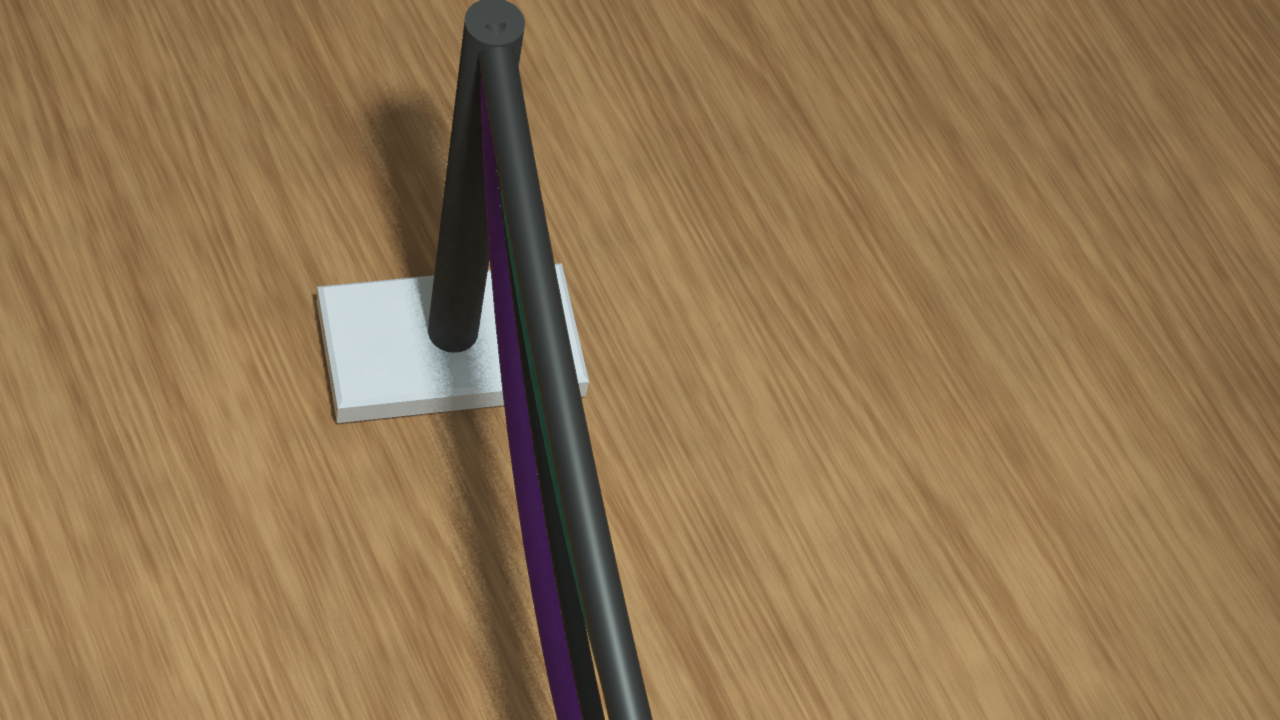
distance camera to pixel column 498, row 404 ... 982 millimetres.
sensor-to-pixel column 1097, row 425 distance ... 1020 millimetres.
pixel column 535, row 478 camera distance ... 851 millimetres.
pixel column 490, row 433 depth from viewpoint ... 978 millimetres.
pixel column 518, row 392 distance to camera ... 853 millimetres.
